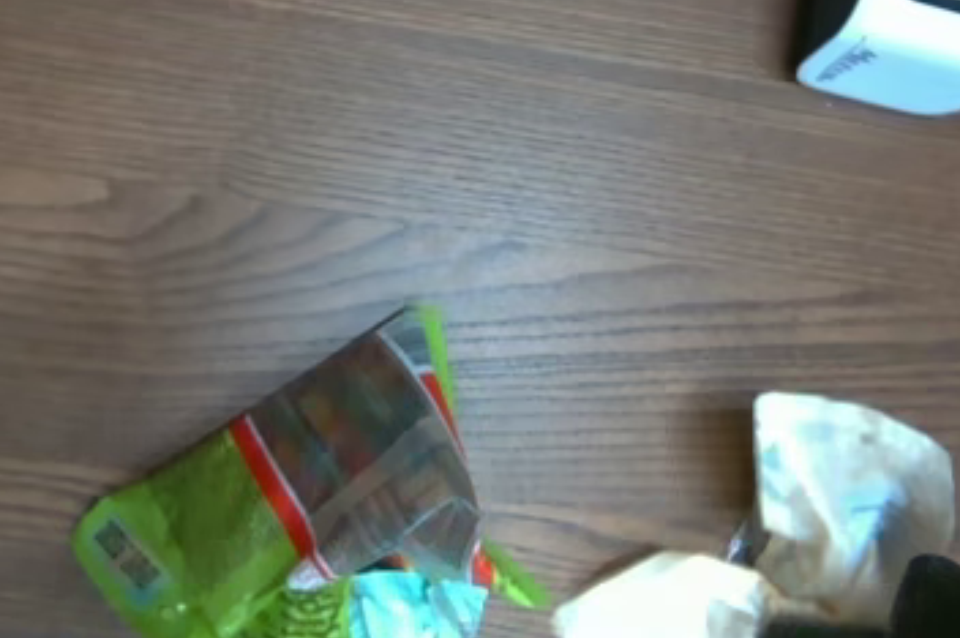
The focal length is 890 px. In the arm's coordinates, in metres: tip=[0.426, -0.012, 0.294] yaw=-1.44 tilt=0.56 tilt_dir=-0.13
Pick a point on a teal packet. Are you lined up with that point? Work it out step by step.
Teal packet: at (418, 617)
Going straight down, the gripper lands at: (298, 430)
Gap right in the picture ~ 0.046 m
Gap up in the picture ~ -0.071 m
Picture right, in the arm's axes = (cos(yaw), sin(yaw)) = (cos(-1.44), sin(-1.44)) = (0.130, -0.991)
Picture up, in the arm's axes = (-sin(yaw), cos(yaw)) = (0.991, 0.130)
Move = gap right * picture right + gap up * picture up = 0.046 * (0.130, -0.991) + (-0.071) * (0.991, 0.130) = (-0.064, -0.055) m
New position = tip + move = (0.426, -0.012) + (-0.064, -0.055) = (0.362, -0.067) m
Distance to move = sqrt((-0.064)**2 + (-0.055)**2) = 0.084 m
Lined up (within 0.02 m)? 0.084 >= 0.02, so no
